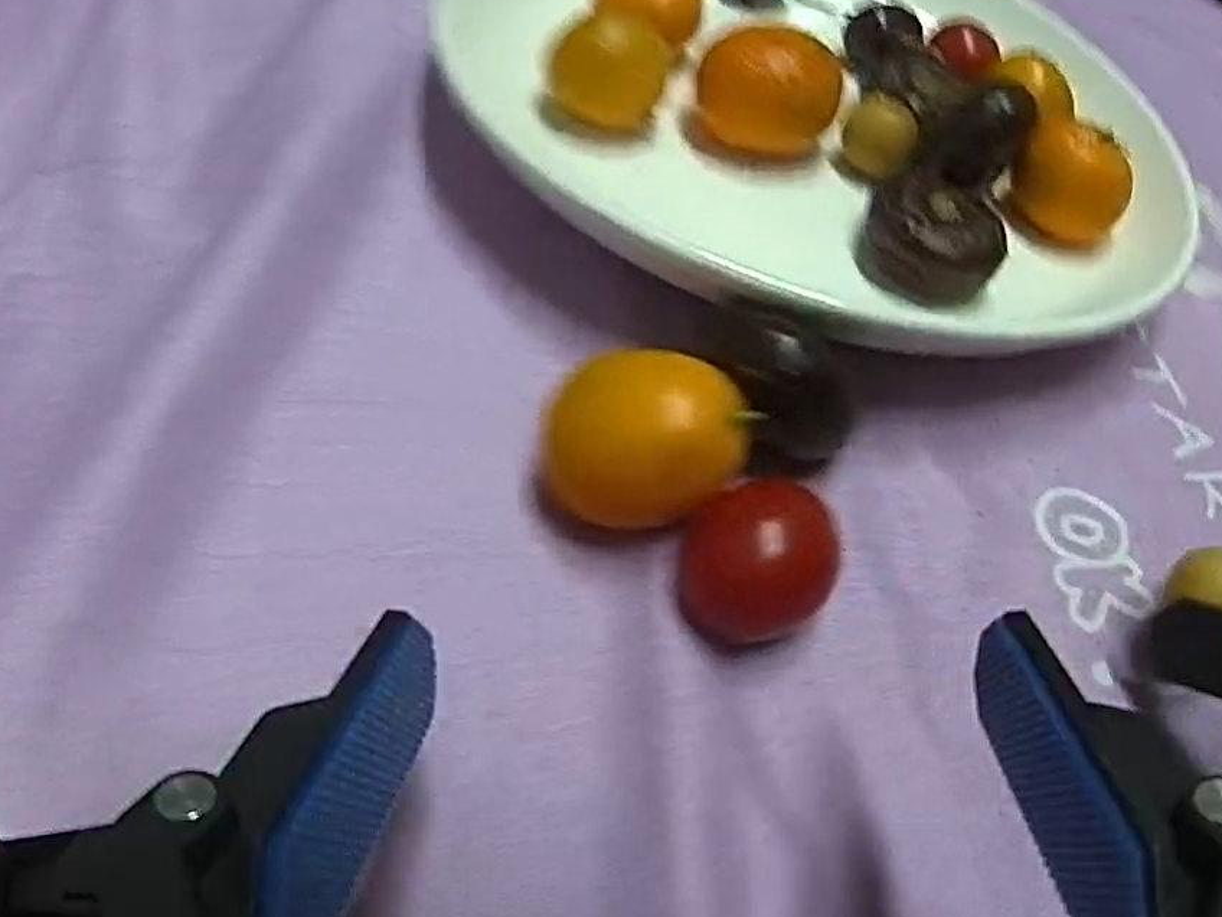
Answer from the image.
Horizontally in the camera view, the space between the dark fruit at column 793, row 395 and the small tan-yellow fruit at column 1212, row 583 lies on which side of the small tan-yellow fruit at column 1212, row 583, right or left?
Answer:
left
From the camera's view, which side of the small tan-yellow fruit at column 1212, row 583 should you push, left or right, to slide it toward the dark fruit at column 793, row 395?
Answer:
right
